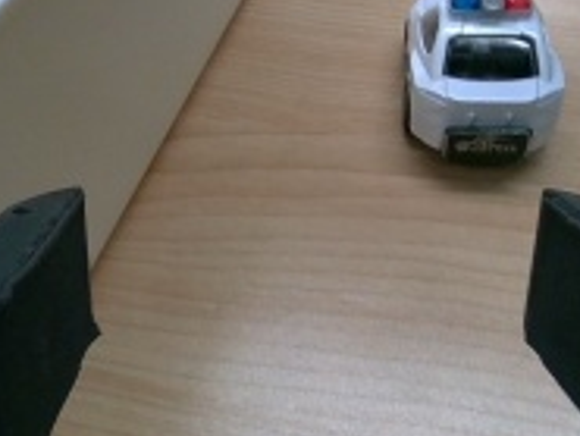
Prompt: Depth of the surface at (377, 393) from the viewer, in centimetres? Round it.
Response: about 16 cm

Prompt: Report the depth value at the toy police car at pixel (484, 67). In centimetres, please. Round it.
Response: about 18 cm

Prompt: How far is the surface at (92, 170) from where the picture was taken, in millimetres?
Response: about 163 mm

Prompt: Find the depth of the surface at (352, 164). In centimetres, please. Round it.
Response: about 20 cm

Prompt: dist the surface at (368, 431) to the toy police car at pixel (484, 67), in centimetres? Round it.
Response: about 10 cm

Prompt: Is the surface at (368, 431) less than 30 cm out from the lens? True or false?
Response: true

